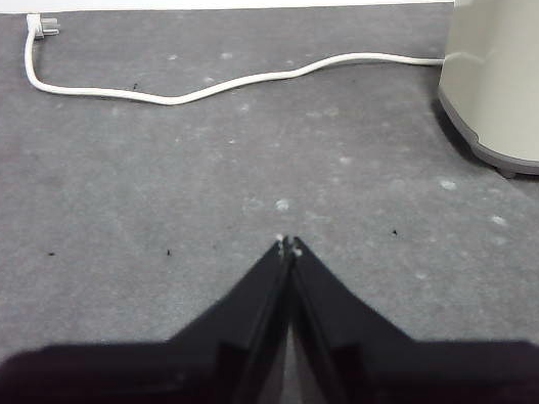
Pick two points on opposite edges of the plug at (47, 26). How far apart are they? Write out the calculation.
Real span ≈ 4.2 cm
Endpoints: (28, 26), (59, 26)
Span in pixels = 59 - 28 = 31 px
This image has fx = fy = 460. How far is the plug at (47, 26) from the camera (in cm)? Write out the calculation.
Depth = focal length · real span / span in pixels = 460 · 4.2 / 31 = 62.3 cm
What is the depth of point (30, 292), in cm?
26.9
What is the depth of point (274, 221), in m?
0.317
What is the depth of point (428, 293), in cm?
26.5
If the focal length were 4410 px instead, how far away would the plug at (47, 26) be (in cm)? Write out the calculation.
Depth = focal length · real span / span in pixels = 4410 · 4.2 / 31 = 597.5 cm
